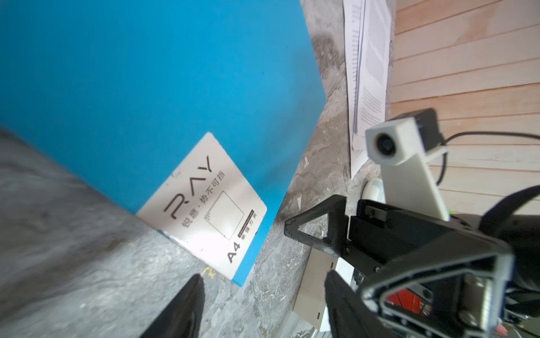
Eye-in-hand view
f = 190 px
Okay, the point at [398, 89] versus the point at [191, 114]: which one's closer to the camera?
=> It looks like the point at [191, 114] is nearer.
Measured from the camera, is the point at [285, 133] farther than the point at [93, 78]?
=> Yes
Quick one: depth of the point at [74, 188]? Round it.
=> Approximately 3 in.
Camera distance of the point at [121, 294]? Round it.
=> It's roughly 4 in from the lens.
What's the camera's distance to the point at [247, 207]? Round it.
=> Maybe 6 in.
